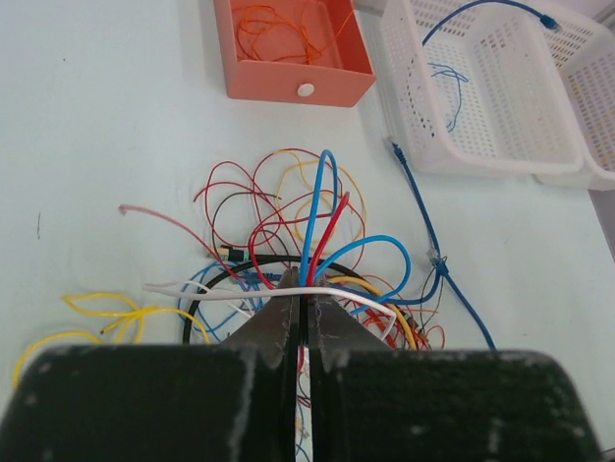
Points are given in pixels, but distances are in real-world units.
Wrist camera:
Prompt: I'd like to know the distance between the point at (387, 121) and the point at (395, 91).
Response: I get 2.5 inches.

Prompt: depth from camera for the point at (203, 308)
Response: Estimated at 15.1 inches.

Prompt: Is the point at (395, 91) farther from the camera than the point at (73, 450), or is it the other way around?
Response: The point at (395, 91) is deeper.

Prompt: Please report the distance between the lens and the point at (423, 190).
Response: Approximately 21.7 inches.

